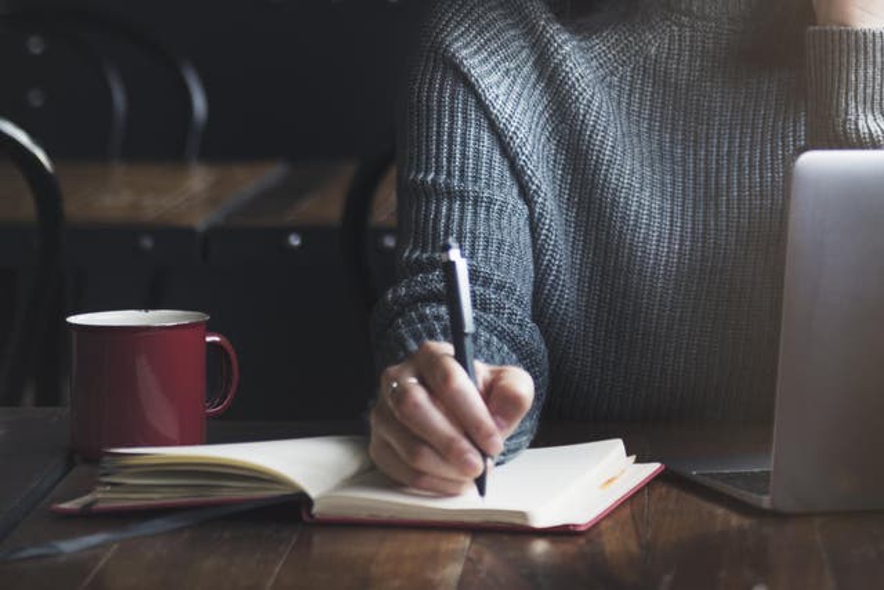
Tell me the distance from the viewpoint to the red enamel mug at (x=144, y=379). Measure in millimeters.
1296 mm
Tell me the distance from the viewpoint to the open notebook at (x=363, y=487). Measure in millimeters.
1226 mm
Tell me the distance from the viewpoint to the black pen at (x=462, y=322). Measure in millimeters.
1217 mm
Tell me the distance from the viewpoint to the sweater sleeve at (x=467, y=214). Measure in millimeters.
1466 mm
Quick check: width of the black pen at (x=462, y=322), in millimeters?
10 mm
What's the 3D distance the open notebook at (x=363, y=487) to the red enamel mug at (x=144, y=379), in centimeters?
16 cm
